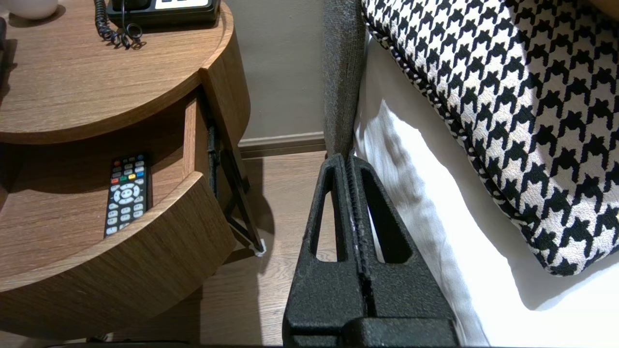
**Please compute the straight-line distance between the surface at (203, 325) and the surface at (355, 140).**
They're about 23 inches apart.

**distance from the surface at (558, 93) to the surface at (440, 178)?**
Looks like 5 inches.

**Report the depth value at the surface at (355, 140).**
That's 25 inches.

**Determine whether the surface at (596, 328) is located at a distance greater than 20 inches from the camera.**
No.

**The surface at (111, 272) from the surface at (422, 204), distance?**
Best guess: 12 inches.

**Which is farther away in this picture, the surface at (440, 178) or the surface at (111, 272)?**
The surface at (440, 178), by depth.

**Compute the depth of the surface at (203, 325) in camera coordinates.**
Close to 30 inches.

